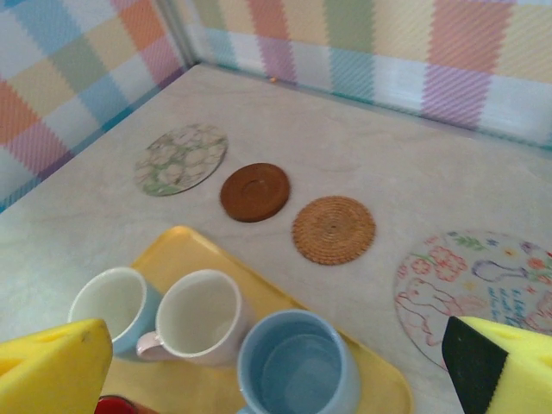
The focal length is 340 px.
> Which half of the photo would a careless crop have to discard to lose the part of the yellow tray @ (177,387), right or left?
Left.
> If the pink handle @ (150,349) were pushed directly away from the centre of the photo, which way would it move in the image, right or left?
Left.
